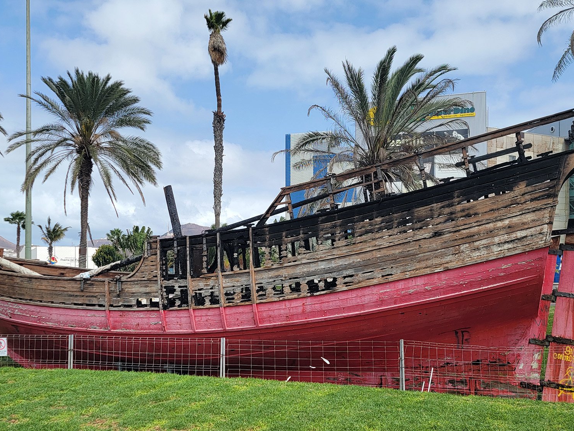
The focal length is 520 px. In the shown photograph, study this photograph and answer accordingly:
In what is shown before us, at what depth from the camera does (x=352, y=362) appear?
8.88m

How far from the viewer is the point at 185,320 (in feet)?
31.4

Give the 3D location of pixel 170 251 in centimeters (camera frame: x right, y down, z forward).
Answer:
(-245, 76, 1084)

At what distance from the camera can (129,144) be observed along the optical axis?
20167 mm

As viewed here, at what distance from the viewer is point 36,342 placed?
434 inches

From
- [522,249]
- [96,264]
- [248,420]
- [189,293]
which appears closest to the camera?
[248,420]

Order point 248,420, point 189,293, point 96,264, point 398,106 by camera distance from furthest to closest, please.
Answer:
point 96,264, point 398,106, point 189,293, point 248,420

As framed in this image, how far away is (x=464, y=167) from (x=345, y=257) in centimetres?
256

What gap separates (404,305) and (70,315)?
667cm

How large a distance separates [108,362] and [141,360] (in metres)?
0.83

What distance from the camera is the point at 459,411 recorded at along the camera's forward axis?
20.6ft

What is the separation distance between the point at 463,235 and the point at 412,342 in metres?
1.90

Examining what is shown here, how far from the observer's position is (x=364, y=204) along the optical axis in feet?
28.0

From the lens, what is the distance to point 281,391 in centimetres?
728

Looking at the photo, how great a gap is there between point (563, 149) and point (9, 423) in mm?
55858

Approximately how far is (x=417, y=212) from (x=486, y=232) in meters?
1.07

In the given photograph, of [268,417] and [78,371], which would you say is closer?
[268,417]

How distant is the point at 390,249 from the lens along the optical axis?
8.46 m

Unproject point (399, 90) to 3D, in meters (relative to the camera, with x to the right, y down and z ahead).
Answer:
(3.77, -4.23, 17.70)

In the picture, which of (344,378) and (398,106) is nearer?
(344,378)

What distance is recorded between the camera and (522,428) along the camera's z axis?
5660 mm

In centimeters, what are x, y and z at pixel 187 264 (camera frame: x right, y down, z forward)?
(-188, 92, 973)

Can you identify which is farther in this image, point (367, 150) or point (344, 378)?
point (367, 150)
